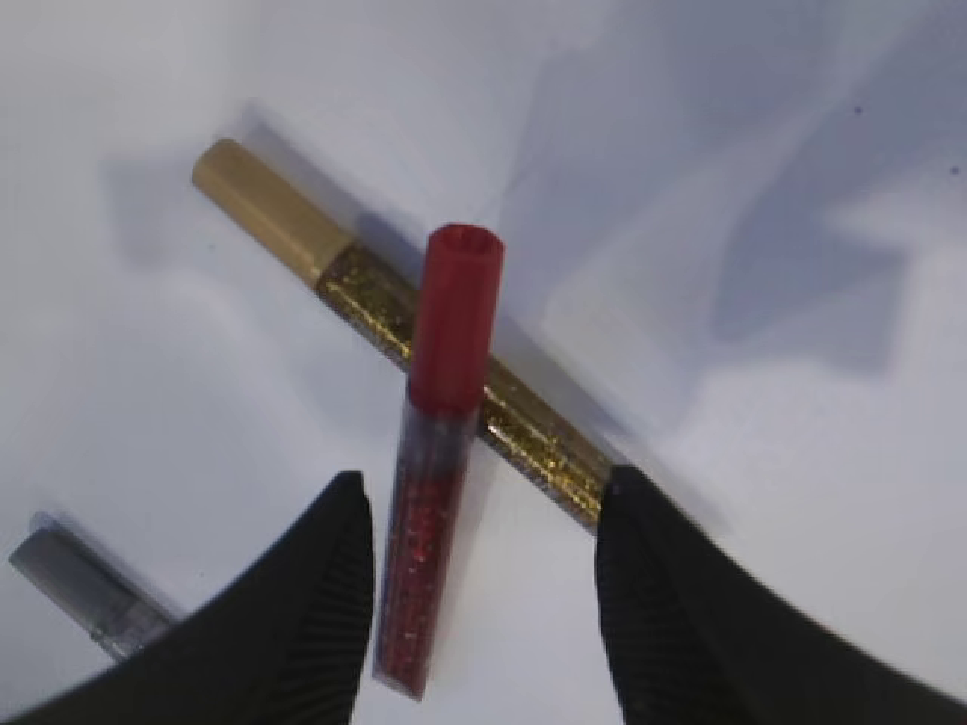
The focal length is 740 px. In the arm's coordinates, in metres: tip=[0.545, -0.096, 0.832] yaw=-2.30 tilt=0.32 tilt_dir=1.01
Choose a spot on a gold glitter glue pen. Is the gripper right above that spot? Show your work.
Gold glitter glue pen: pixel (395, 308)
Spot straight below the gripper: (522, 395)
Gap right in the picture ≈ -0.026 m
Gap up in the picture ≈ 0.016 m
Picture right, in the arm's axes = (cos(yaw), sin(yaw)) = (cos(-2.30), sin(-2.30)) = (-0.666, -0.746)
Picture up, in the arm's axes = (-sin(yaw), cos(yaw)) = (0.746, -0.666)
Move = gap right × picture right + gap up × picture up = -0.026 × (-0.666, -0.746) + 0.016 × (0.746, -0.666) = (0.029, 0.009) m
New position = tip + move = (0.545, -0.096) + (0.029, 0.009) = (0.574, -0.087) m
Length of the move = √(0.029² + 0.009²) = 0.030 m
Lined up (within 0.02 m)? 0.030 ≥ 0.02, so no
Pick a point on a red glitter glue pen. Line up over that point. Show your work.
Red glitter glue pen: pixel (434, 452)
Spot straight below the gripper: (522, 395)
Gap right in the picture ≈ -0.014 m
Gap up in the picture ≈ -0.007 m
Picture right, in the arm's axes = (cos(yaw), sin(yaw)) = (cos(-2.30), sin(-2.30)) = (-0.666, -0.746)
Picture up, in the arm's axes = (-sin(yaw), cos(yaw)) = (0.746, -0.666)
Move = gap right × picture right + gap up × picture up = -0.014 × (-0.666, -0.746) + (-0.007) × (0.746, -0.666) = (0.004, 0.015) m
New position = tip + move = (0.545, -0.096) + (0.004, 0.015) = (0.549, -0.081) m
Length of the move = √(0.004² + 0.015²) = 0.016 m
Lined up before the move (within 0.02 m)? 0.016 < 0.02, so yes
